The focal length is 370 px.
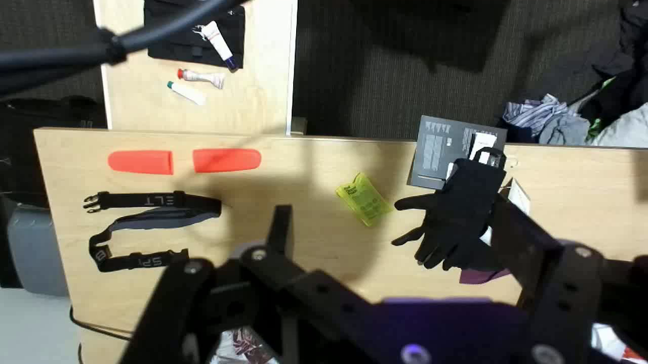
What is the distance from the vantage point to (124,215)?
27.01 inches

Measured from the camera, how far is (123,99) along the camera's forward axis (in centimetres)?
69.2

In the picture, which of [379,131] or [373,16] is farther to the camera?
[379,131]

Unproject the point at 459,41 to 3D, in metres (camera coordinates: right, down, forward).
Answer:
(0.484, -0.513, 1.346)

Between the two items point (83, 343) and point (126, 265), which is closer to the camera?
point (126, 265)

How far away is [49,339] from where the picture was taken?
126.2 centimetres

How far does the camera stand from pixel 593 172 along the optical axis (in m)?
0.697

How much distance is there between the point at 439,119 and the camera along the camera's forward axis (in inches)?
25.84

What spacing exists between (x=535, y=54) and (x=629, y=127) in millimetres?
450

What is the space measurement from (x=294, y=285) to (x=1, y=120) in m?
1.492

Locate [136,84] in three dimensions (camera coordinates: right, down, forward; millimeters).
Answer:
(-350, -181, 685)

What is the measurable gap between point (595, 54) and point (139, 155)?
156.1cm

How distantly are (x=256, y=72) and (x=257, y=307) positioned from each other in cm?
62.9

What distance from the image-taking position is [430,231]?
69.9 centimetres

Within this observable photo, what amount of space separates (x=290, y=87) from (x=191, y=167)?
233mm

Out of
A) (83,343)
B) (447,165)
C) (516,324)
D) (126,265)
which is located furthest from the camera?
(83,343)

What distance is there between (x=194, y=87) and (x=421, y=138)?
0.426 m

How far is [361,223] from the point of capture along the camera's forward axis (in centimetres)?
71.4

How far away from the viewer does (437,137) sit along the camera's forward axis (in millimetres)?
659

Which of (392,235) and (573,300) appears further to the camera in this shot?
(392,235)

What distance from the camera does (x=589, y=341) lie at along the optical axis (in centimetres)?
7.3

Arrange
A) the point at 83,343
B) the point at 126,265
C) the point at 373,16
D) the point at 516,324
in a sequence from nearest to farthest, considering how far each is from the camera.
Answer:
1. the point at 516,324
2. the point at 126,265
3. the point at 83,343
4. the point at 373,16

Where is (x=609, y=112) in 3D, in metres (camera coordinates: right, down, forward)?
(0.986, -0.246, 1.294)
